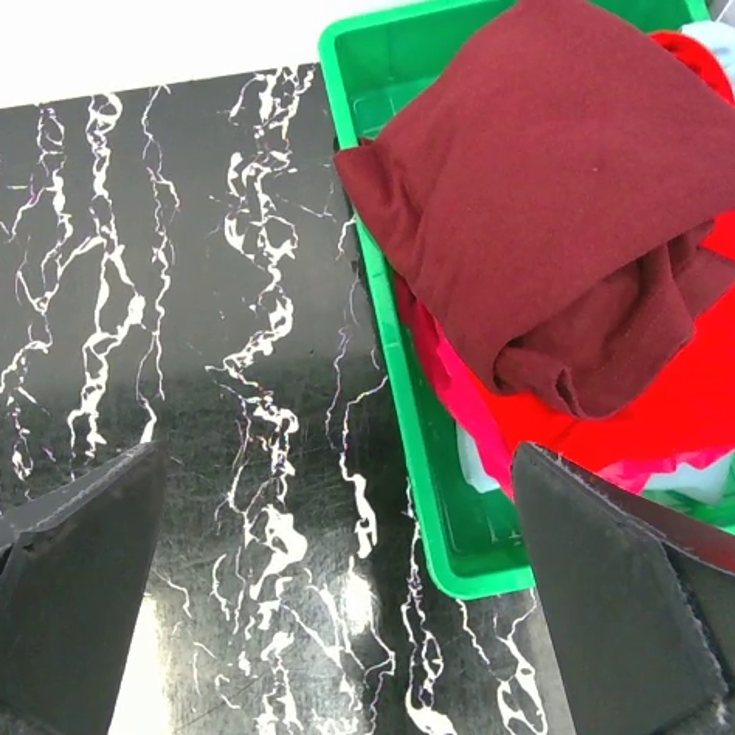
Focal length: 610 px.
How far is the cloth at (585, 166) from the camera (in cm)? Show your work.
Actual size ≈ 17.3 cm
Endpoints: (443, 325), (678, 63)
Size in pixels = √((678 − 443)² + (325 − 63)²) = 352 px
Distance from the camera = focal length × actual size ÷ size in pixels = 610 × 17.3 ÷ 352 = 30.0 cm
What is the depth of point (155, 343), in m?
0.43
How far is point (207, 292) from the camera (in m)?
0.43
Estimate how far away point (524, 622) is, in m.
0.37
